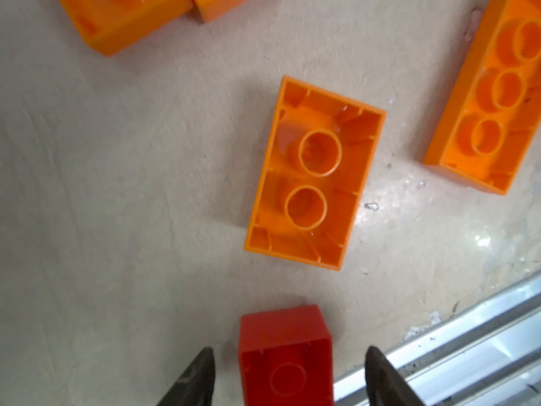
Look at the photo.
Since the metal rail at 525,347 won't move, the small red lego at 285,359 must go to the right in the image to meet it.
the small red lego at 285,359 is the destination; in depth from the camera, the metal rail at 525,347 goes closer
